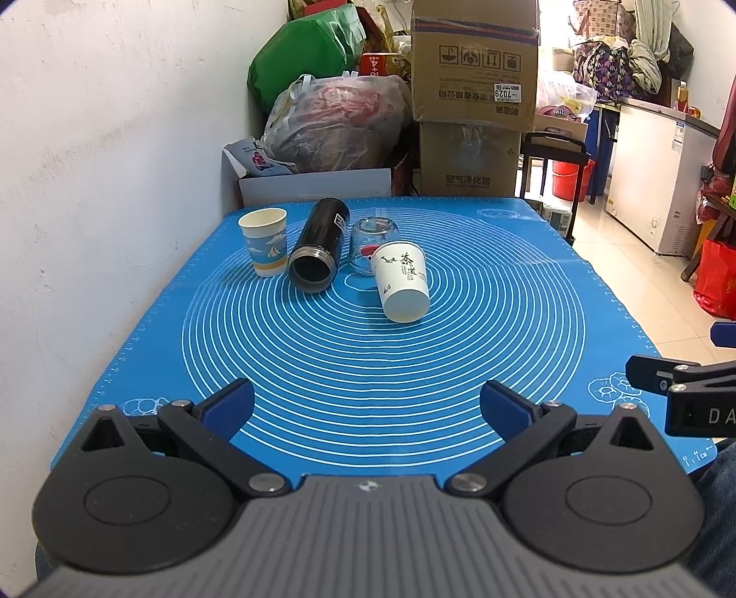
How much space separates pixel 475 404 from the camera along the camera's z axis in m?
0.293

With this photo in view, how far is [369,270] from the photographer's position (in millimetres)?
483

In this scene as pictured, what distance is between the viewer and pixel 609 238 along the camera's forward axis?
1643 mm

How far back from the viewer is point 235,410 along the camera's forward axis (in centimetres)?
11.7

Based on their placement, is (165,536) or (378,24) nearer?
(165,536)

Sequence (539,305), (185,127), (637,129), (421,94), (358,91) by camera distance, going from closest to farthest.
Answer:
1. (539,305)
2. (185,127)
3. (421,94)
4. (358,91)
5. (637,129)

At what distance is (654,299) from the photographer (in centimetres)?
114.9

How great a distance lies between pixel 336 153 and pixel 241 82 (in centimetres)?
37.8

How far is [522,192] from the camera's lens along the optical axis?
83.4 centimetres

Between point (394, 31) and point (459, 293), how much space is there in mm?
1670

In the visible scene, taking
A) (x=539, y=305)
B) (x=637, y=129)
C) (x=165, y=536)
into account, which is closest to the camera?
(x=165, y=536)

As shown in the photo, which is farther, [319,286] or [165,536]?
[319,286]

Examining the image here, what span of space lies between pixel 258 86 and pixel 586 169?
7.354 ft

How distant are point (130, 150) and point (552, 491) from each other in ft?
1.948

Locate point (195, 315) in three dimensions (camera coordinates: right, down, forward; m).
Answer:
(-0.239, 0.024, 0.428)

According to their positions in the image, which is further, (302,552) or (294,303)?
(294,303)

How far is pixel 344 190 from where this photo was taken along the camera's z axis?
0.756 m

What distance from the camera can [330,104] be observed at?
732 millimetres

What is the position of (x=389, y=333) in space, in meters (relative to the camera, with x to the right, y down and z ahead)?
(0.022, 0.039, 0.382)

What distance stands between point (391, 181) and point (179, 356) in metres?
0.576

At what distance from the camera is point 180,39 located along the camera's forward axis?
45.1 cm

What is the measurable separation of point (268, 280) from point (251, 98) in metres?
0.698

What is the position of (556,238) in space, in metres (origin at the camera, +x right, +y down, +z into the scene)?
(0.352, -0.113, 0.571)
